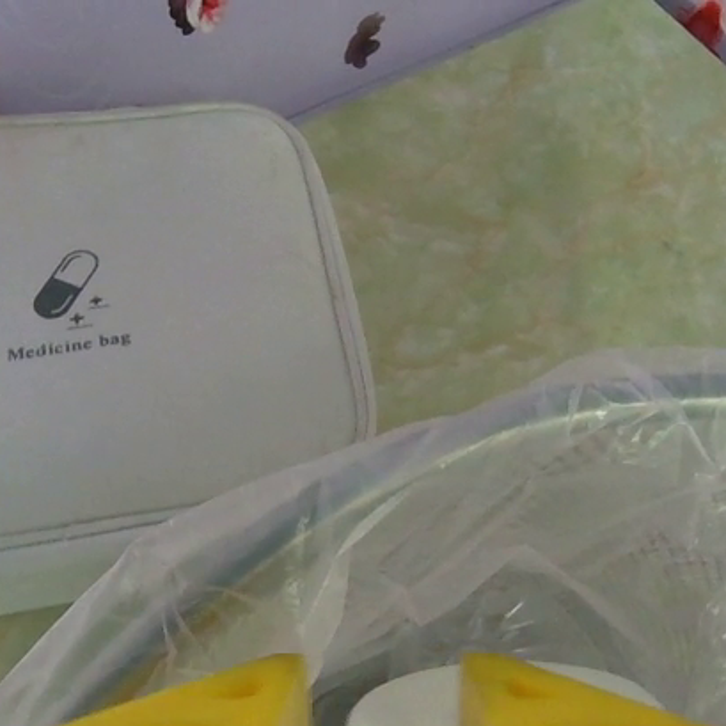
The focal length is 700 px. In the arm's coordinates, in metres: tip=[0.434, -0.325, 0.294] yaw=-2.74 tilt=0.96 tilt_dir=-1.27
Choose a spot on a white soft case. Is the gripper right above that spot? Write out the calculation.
White soft case: at (6, 426)
Going straight down, the gripper lands at: (313, 712)
Gap right in the picture: about -0.132 m
Gap up in the picture: about 0.105 m
Picture right, in the arm's axes = (cos(yaw), sin(yaw)) = (cos(-2.74), sin(-2.74)) = (-0.920, -0.391)
Picture up, in the arm's axes = (-sin(yaw), cos(yaw)) = (0.391, -0.920)
Move = gap right * picture right + gap up * picture up = -0.132 * (-0.920, -0.391) + 0.105 * (0.391, -0.920) = (0.162, -0.045) m
Target = tip + move = (0.434, -0.325) + (0.162, -0.045) = (0.596, -0.370) m
Length of the move = sqrt(0.162^2 + (-0.045)^2) = 0.168 m
Lined up (within 0.02 m)? 0.168 >= 0.02, so no
